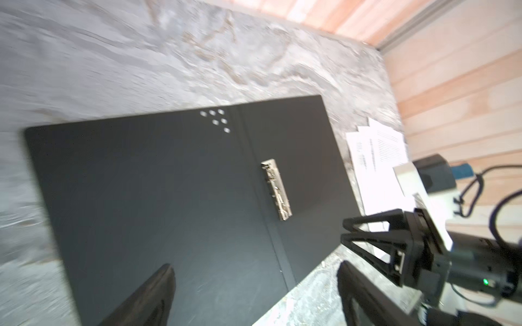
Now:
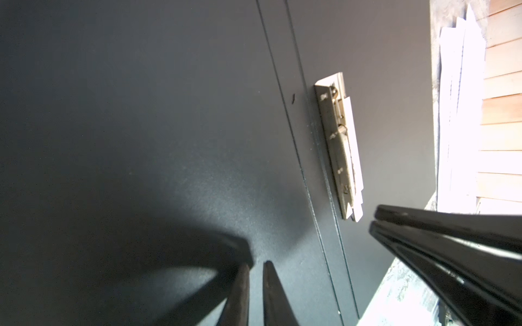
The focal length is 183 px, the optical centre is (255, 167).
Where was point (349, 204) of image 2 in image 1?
[279, 211]
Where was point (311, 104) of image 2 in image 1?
[260, 171]
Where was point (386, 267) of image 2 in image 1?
[317, 260]
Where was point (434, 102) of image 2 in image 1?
[348, 169]
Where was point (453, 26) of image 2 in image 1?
[357, 131]
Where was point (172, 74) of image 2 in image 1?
[215, 162]
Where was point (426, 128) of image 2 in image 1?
[342, 183]
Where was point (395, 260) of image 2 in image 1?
[328, 260]
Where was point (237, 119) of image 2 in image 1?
[231, 174]
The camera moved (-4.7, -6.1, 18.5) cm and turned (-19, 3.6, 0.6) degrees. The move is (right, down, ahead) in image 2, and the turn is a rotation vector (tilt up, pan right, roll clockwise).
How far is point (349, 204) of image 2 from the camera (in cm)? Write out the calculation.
Match in image 1: (279, 211)
Lens distortion: small
With the camera's turn undone = (279, 211) rotated by (19, -3.6, -0.6) degrees = (267, 149)
Parallax in x = 267 - 349 = -82 px
Pixels from centre = 267 - 255 = 12 px
Depth = (focal length · move right - pixels from centre · move ahead) / parallax = (183 · (-4.7) - 12 · 18.5) / (-82) = (-860.1 - 222) / (-82) = -1082.1 / (-82) = 13.2 cm
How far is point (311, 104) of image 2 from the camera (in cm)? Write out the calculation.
Match in image 1: (260, 171)
Lens distortion: small
With the camera's turn undone = (260, 171) rotated by (19, -3.6, -0.6) degrees = (248, 108)
Parallax in x = 248 - 311 = -63 px
Pixels from centre = 248 - 255 = -7 px
Depth = (focal length · move right - pixels from centre · move ahead) / parallax = (183 · (-4.7) - (-7) · 18.5) / (-63) = (-860.1 - (-129.5)) / (-63) = -730.6 / (-63) = 11.6 cm
